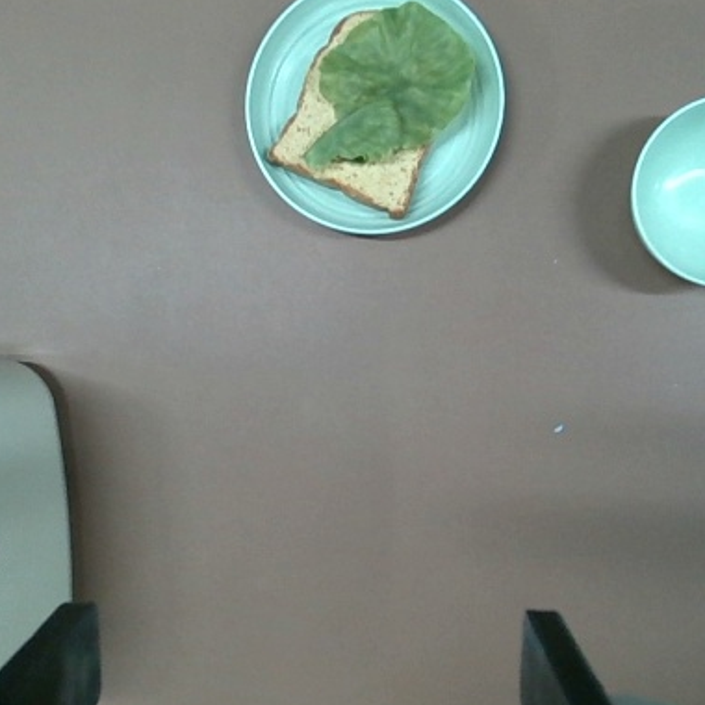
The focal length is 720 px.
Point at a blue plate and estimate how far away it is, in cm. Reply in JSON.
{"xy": [464, 147], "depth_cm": 55.2}
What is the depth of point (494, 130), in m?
0.542
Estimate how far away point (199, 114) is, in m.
0.583
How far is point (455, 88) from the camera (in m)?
0.536
